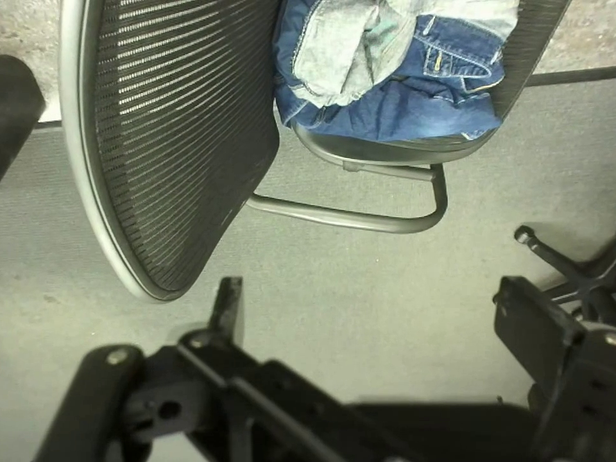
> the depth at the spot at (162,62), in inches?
16.1
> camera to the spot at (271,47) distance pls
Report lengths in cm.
69.0
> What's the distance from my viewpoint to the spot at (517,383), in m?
2.286
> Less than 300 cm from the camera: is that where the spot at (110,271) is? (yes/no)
yes
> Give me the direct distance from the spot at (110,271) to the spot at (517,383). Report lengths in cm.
192.0
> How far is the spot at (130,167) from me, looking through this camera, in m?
0.424
